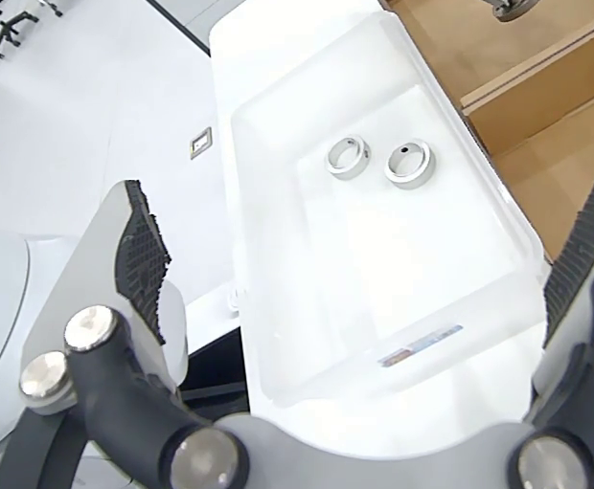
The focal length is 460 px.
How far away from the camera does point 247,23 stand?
757 mm

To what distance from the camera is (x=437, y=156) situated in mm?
417

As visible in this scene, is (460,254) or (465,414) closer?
(465,414)

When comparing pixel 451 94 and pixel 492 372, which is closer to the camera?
pixel 492 372

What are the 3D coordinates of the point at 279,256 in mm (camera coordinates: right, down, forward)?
(-19, 10, 444)

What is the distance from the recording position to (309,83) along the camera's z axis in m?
0.459

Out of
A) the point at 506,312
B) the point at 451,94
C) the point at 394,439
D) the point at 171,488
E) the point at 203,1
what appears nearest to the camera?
the point at 171,488

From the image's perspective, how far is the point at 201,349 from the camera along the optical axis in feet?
3.156

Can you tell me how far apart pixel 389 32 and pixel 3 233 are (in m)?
0.429

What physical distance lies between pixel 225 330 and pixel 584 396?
3.007 ft

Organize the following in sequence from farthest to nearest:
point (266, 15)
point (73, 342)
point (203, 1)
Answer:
point (203, 1)
point (266, 15)
point (73, 342)

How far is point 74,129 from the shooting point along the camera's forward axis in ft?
9.454

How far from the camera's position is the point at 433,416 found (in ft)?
1.125

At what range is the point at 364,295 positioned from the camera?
415mm

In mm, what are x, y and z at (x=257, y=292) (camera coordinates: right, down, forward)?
(-31, 33, 365)

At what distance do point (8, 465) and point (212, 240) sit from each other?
1662 mm

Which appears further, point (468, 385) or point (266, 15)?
point (266, 15)

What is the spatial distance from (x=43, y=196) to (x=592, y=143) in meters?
2.868

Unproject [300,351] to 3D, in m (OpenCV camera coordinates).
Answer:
(0.001, 0.092, 0.436)

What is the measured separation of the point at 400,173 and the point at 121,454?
39.3 cm

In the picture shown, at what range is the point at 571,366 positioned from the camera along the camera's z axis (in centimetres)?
6.9

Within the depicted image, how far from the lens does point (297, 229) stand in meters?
0.491

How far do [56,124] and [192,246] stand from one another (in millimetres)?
1898
